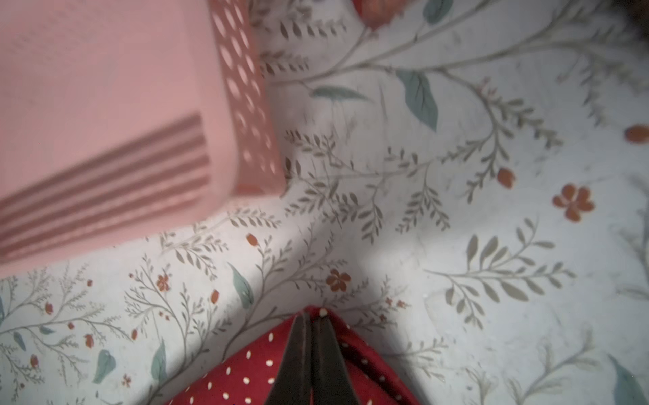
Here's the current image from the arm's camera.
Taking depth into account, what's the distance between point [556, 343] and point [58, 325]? 39.2 centimetres
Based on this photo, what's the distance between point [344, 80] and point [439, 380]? 18.4 centimetres
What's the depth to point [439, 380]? 13.6 centimetres
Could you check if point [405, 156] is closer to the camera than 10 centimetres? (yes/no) no
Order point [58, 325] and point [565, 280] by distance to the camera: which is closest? point [565, 280]
